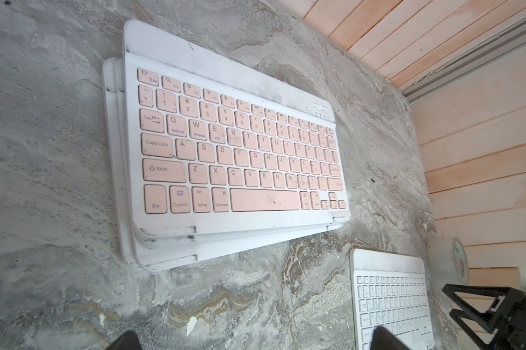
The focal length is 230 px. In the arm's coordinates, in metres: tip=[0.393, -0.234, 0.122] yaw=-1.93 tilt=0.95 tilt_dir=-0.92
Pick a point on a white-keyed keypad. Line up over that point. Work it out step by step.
White-keyed keypad: at (392, 304)
Going straight down, the gripper lands at: (173, 312)
Offset right in the image ~ 0.334 m
Offset up in the image ~ -0.013 m (measured in the arm's xy plane; from this camera angle, the point appears above the landing spot)
Image right, in the arm's axes = (cos(yaw), sin(yaw)) = (cos(-1.93), sin(-1.93)) = (-0.352, -0.936)
Image up, in the arm's axes = (-sin(yaw), cos(yaw)) = (0.936, -0.352)
Move = offset right * image right + offset up * image up = 0.334 * (-0.352, -0.936) + (-0.013) * (0.936, -0.352) = (-0.130, -0.308) m
New position = tip + move = (0.393, -0.234) + (-0.130, -0.308) = (0.263, -0.542) m
Distance to move = sqrt((-0.130)**2 + (-0.308)**2) = 0.334 m
Lined up before the move (within 0.02 m)? 0.334 >= 0.02, so no
